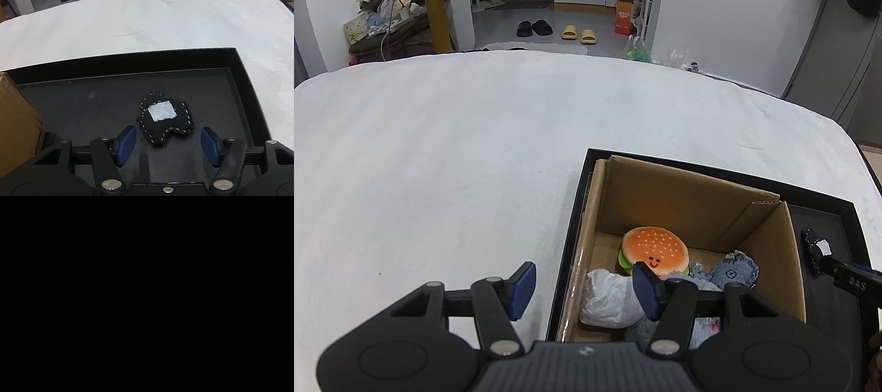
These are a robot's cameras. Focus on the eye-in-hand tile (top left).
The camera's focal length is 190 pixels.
width of the black felt toy at x=164, y=117 in scene: 2.0 inches.
straight-line distance the black tray at x=244, y=79 to the black felt toy at x=164, y=117: 4.0 inches.
estimated depth of the white cloth at x=188, y=28: 13.6 inches.
